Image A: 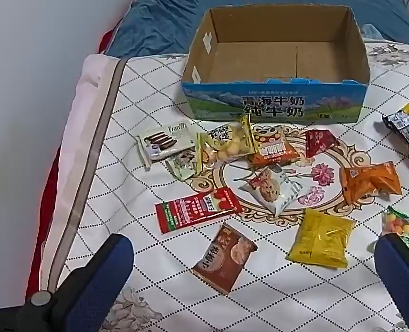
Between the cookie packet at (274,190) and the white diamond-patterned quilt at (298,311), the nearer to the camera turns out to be the white diamond-patterned quilt.
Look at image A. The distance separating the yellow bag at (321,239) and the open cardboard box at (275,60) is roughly 387 millimetres.
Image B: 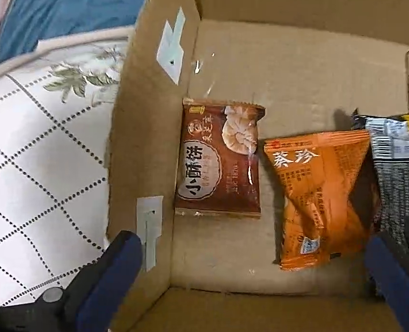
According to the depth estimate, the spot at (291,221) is 203 millimetres from the camera.
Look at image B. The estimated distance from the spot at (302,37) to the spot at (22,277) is 340 millimetres.
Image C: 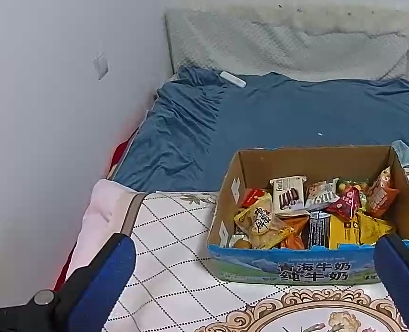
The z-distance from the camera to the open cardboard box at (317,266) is 394 millimetres.
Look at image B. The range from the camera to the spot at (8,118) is 215 millimetres.
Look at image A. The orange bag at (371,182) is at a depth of 444 millimetres.
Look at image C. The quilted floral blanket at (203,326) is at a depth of 417 millimetres.
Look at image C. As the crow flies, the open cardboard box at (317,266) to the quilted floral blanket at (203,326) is 200 millimetres.
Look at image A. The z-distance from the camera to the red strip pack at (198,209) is 458 millimetres.
